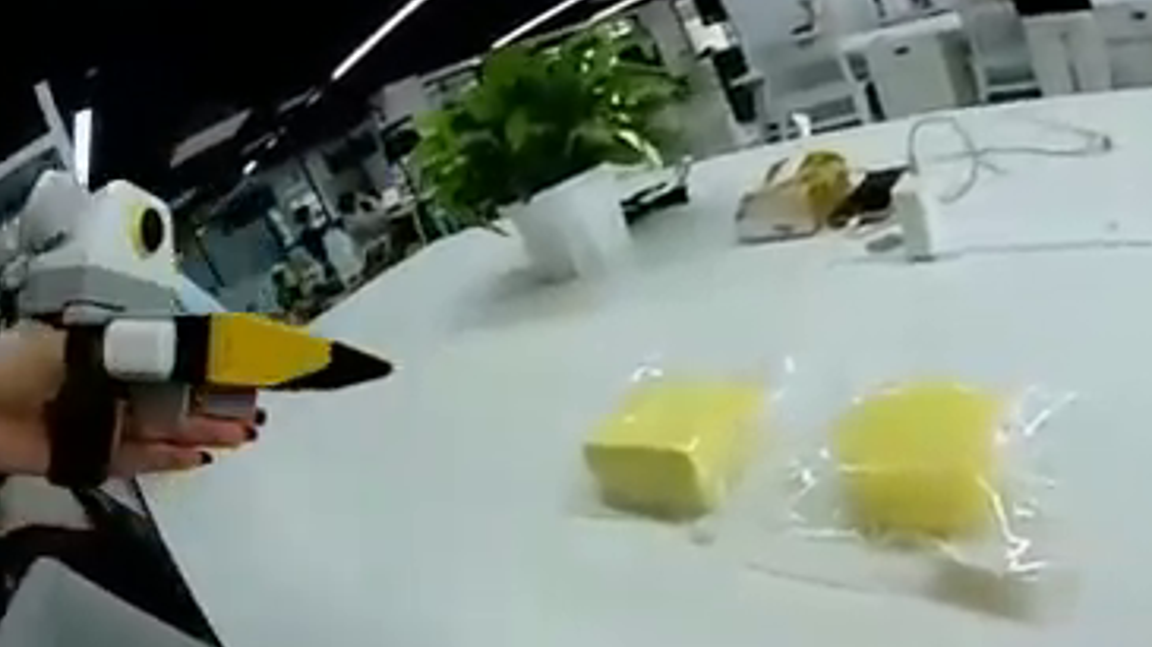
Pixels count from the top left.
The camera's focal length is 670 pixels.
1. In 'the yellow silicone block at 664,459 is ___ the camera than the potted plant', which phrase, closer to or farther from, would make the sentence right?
closer to
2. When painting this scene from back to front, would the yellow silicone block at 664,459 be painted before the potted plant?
no
